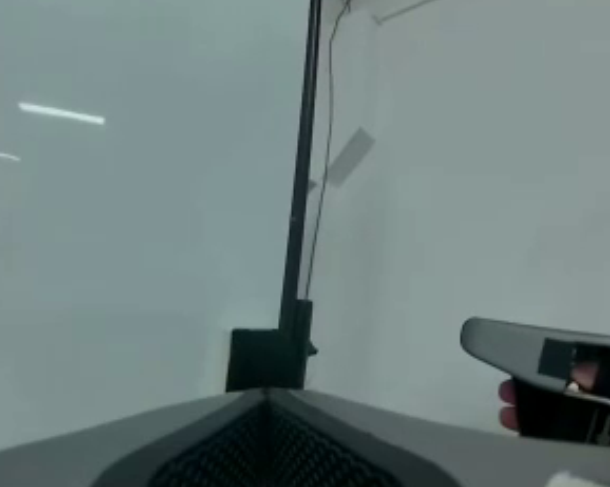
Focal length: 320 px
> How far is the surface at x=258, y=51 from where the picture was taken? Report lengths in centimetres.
Roughly 34.2 centimetres.
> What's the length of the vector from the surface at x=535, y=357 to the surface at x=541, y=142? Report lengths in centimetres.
roughly 79.0 centimetres
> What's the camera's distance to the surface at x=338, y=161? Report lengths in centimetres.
99.3 centimetres from the camera.
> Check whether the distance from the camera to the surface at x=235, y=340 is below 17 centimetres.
No.
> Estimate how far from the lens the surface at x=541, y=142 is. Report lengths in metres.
Approximately 0.694 metres.
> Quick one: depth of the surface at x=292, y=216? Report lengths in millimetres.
Roughly 366 millimetres from the viewpoint.
